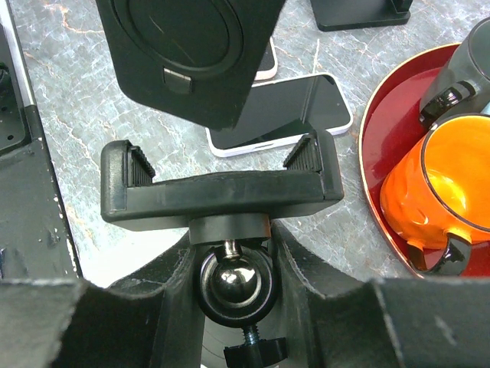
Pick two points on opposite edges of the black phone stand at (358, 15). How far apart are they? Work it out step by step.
Actual size ≈ 11.6 cm
Endpoints: (315, 15), (409, 15)
Size in the image = 409 - 315 = 94 px
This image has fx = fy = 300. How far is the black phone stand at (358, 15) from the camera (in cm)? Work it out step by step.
Distance = focal length * actual size / size in the image = 300 * 11.6 / 94 = 37.0 cm
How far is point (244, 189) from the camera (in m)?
0.09
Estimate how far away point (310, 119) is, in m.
0.31
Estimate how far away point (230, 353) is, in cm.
9.6
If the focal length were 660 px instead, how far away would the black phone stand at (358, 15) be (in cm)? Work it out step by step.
Distance = focal length * actual size / size in the image = 660 * 11.6 / 94 = 81.4 cm
